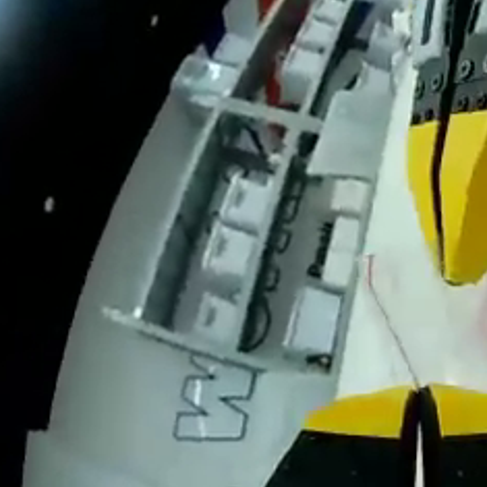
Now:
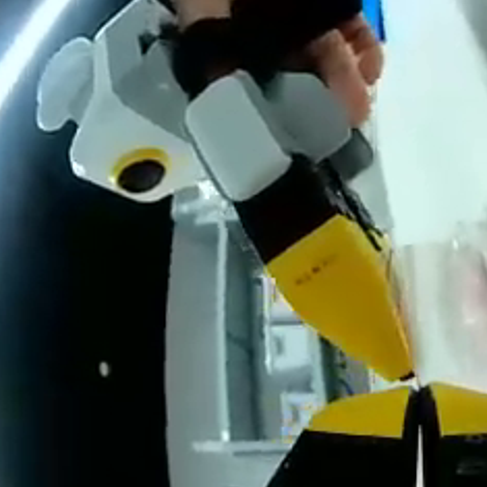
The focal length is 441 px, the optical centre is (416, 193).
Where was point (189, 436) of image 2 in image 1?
[102, 301]
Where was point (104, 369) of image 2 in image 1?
[49, 205]
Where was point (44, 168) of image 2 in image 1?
out of view
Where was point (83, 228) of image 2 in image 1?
[83, 66]
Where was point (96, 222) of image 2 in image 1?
[97, 65]
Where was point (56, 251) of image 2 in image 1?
[50, 78]
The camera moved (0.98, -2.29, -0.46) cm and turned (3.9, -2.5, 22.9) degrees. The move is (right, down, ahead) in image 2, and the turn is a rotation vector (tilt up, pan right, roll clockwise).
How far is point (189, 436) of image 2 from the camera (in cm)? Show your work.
In image 1: (102, 301)
Lens distortion: too large to triangulate
Depth ≈ 234.4 cm
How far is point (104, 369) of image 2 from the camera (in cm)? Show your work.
In image 1: (49, 205)
Lens distortion: too large to triangulate
Depth ≈ 207.4 cm
